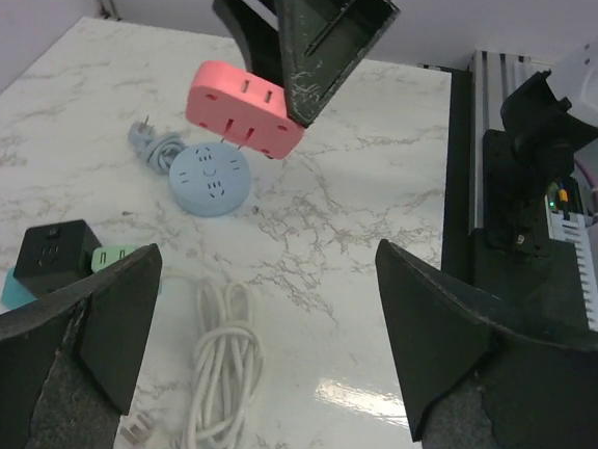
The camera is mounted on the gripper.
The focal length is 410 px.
Relative to the black cube adapter at (54, 259), is a leftward gripper move in the camera view a move toward or away from it?
toward
If a robot misplaced the pink adapter at (232, 102) onto the black cube adapter at (54, 259)'s location, which direction in the image fixes it, right or left?
right
If you scatter-plot the objects' pixel coordinates on matplotlib's default y-up axes without inverting them, which of the pink adapter at (232, 102) or the black cube adapter at (54, 259) is plotted higher?
the black cube adapter
